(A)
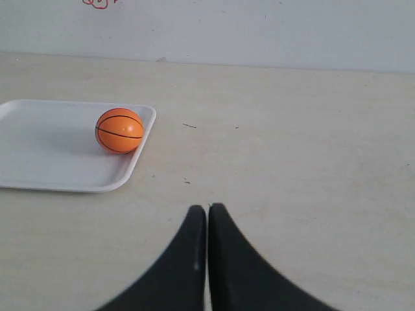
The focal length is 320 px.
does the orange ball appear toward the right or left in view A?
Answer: left
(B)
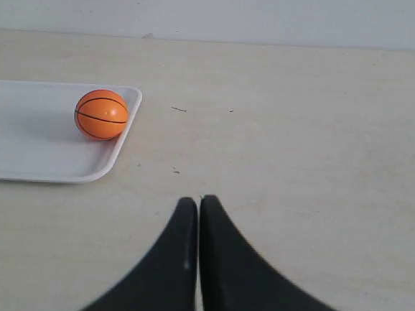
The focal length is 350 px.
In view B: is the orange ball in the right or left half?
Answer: left
